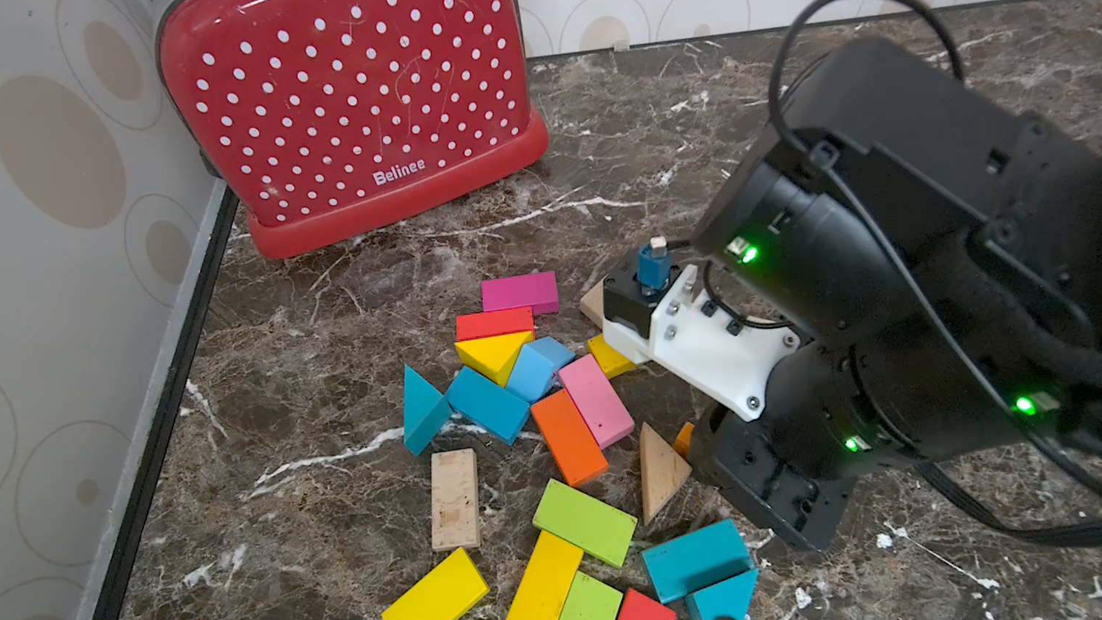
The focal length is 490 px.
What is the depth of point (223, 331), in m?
0.422
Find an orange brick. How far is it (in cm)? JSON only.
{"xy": [571, 444], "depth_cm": 33.2}
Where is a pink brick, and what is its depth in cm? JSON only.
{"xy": [601, 407], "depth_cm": 34.2}
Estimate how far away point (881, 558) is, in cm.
29.8
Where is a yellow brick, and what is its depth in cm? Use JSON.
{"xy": [450, 590], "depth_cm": 30.0}
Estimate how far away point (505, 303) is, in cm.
38.8
